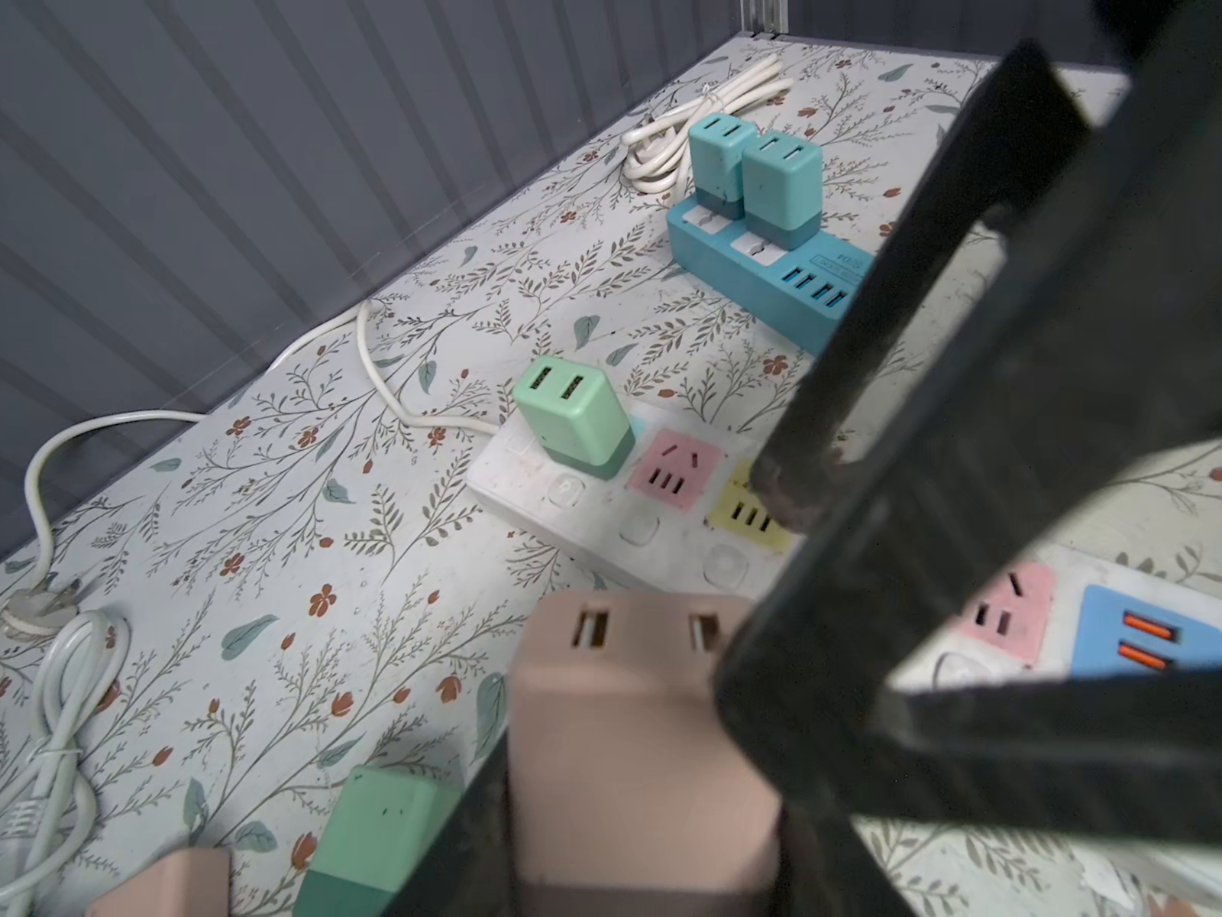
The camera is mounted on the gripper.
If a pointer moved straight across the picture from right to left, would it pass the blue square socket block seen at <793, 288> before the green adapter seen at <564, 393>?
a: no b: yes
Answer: b: yes
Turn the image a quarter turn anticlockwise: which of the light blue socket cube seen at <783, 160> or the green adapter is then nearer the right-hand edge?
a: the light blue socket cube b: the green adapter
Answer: b: the green adapter
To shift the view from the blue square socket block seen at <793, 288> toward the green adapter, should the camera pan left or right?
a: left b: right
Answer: a: left
